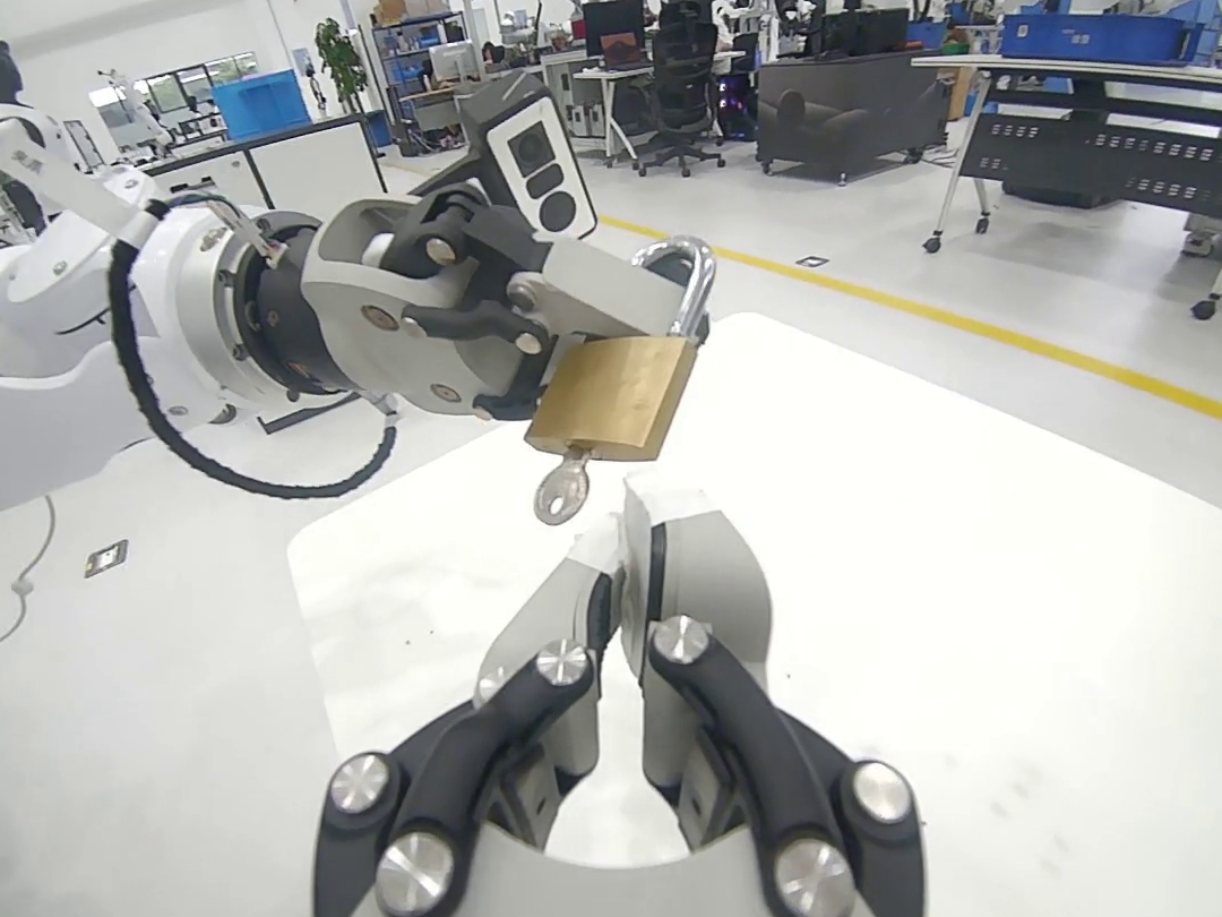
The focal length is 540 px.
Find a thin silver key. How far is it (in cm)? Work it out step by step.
Location: (562, 491)
Edge pixels: (538, 518), (585, 468)
Apparent span = √((585 - 538)² + (518 - 468)²) = 69 px
Actual span ≈ 2.0 cm
Depth = focal length × actual span / apparent span = 540 × 2.0 / 69 = 15.7 cm
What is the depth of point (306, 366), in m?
0.203
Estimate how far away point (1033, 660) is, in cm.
31.3
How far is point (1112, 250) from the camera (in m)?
2.264
